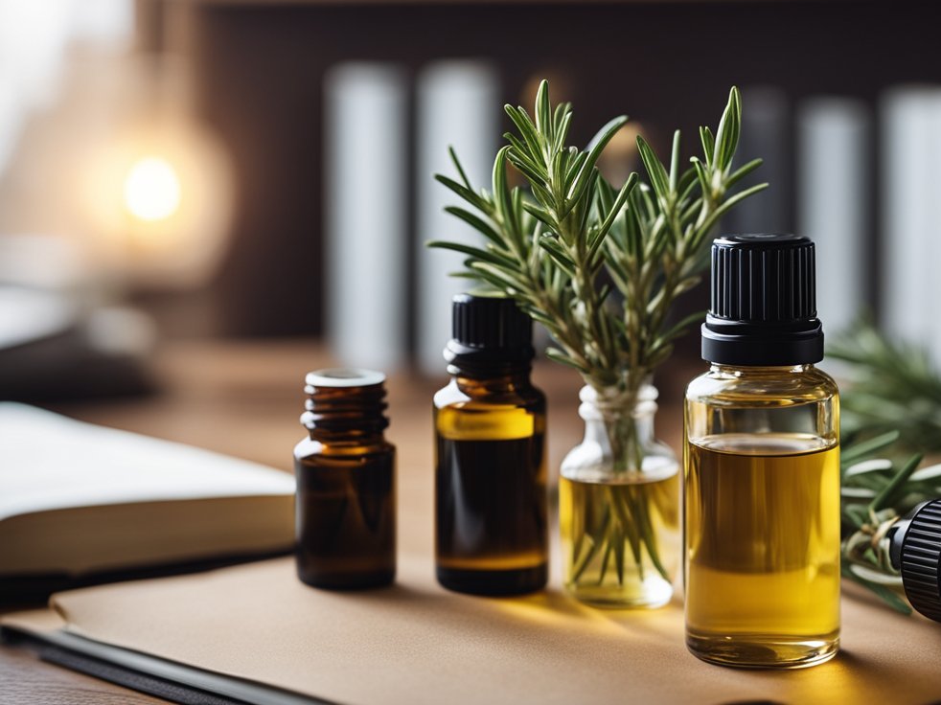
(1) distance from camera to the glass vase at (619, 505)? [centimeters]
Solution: 48.0
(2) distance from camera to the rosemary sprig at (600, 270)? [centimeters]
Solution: 48.0
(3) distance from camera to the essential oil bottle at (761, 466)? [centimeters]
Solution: 43.7
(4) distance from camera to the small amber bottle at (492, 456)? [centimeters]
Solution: 49.0
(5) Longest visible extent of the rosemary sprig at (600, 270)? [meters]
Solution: 0.117
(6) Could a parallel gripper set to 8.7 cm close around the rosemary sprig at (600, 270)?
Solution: yes
